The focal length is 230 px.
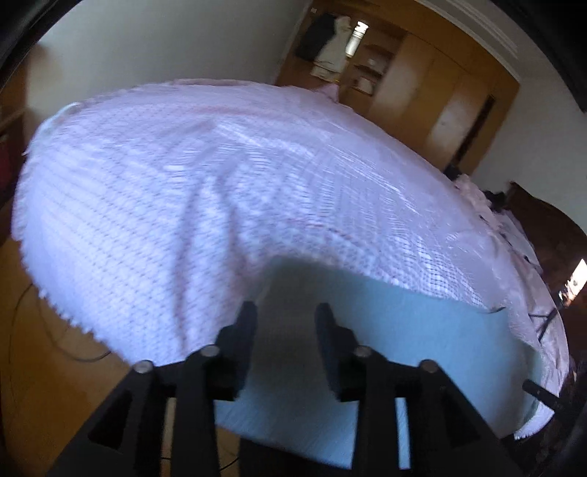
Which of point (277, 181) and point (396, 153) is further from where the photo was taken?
point (396, 153)

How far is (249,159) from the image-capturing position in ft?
0.76

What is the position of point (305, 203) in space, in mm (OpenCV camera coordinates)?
(21, -46, 224)

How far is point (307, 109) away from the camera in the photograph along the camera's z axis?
573 millimetres

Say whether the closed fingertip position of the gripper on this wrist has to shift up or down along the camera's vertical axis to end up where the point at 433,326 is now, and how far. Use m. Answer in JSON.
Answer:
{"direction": "down", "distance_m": 0.045}

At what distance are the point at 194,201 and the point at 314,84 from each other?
10.933 ft

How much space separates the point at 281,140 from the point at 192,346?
29.3cm

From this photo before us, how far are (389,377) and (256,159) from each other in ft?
0.78

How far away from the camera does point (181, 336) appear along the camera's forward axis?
15.0cm

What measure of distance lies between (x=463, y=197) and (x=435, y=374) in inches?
59.72

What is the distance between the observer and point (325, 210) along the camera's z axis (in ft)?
0.73

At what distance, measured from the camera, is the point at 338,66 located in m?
2.12

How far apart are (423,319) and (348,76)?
3284mm

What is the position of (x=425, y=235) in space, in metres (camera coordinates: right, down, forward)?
(0.195, -0.019, 0.268)

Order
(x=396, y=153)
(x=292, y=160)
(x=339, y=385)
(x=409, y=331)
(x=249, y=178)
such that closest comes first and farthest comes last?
(x=339, y=385) → (x=409, y=331) → (x=249, y=178) → (x=292, y=160) → (x=396, y=153)

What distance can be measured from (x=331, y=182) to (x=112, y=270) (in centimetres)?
26.1

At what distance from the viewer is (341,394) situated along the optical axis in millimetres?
66

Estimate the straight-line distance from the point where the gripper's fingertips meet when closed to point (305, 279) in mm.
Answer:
51

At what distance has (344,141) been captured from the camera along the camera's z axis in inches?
17.19

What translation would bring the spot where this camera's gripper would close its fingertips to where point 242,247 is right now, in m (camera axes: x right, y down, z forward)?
(-0.035, -0.036, 0.052)

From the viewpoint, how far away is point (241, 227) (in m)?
0.19

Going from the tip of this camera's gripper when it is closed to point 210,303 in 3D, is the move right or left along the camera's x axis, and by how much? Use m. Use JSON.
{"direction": "left", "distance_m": 0.056}

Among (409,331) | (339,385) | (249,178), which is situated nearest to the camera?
(339,385)

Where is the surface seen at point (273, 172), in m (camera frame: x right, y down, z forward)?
(-0.013, -0.083, 0.233)

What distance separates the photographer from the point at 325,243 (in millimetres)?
204

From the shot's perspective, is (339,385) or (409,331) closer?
(339,385)

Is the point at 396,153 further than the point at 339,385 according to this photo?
Yes
